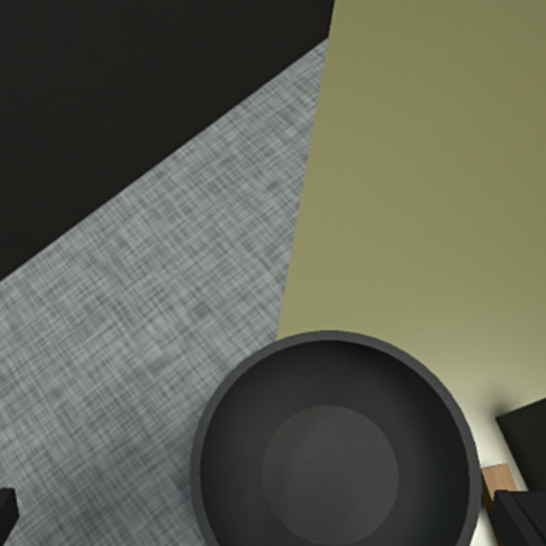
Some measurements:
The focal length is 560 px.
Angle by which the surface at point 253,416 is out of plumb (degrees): 37
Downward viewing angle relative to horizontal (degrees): 68
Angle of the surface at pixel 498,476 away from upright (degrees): 90
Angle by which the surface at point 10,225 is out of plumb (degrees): 0
